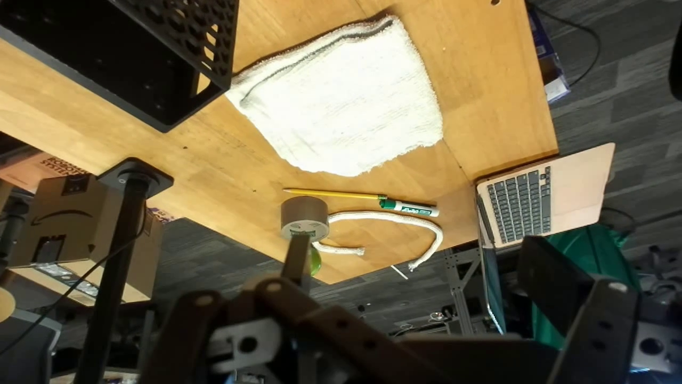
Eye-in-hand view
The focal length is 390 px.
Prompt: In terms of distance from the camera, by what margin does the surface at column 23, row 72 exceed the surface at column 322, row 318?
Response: 333 millimeters

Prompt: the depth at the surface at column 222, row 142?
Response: 546 millimeters

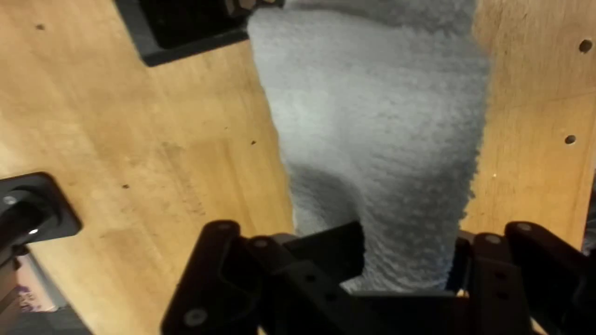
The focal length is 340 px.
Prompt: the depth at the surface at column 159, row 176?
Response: 347 millimeters

